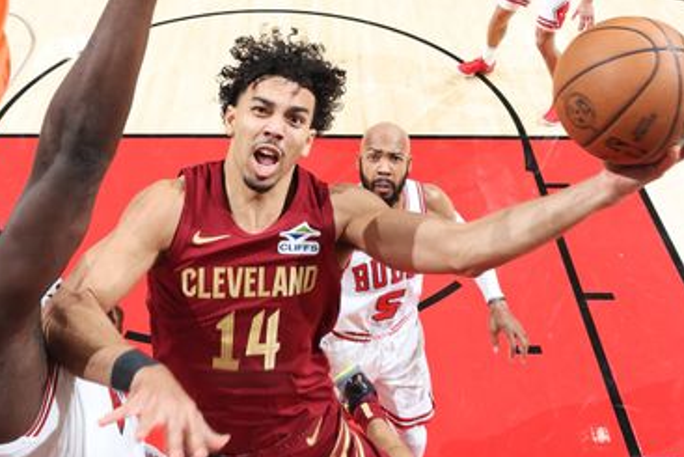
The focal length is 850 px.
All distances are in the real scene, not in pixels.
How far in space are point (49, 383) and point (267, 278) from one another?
25.3 inches

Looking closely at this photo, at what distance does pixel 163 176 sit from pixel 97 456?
2694mm

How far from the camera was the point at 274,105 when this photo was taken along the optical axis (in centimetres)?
231

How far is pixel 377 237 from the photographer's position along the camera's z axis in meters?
2.29

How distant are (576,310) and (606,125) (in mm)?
2101

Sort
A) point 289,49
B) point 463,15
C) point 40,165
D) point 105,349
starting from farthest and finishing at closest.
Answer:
1. point 463,15
2. point 289,49
3. point 105,349
4. point 40,165

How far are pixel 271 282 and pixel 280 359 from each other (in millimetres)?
236

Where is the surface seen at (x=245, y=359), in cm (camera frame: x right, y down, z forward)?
(-27, 36, 235)

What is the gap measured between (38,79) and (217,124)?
135 centimetres

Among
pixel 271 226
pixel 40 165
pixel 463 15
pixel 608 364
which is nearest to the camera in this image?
pixel 40 165

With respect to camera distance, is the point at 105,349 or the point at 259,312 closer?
the point at 105,349

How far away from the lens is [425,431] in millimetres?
3414

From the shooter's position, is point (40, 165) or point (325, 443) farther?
point (325, 443)

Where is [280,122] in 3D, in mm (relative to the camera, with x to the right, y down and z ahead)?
(-169, -288, 2281)

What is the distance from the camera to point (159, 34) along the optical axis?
20.0 feet

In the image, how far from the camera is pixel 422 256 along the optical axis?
2.18 m

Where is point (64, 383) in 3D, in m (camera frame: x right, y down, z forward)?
(-0.65, 0.36, 1.95)

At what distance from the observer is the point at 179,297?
2.30 metres

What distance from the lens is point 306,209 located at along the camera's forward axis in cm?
232

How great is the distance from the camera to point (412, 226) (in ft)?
7.30

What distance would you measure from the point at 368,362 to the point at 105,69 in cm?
190

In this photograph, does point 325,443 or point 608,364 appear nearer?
point 325,443

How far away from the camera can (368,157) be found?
122 inches
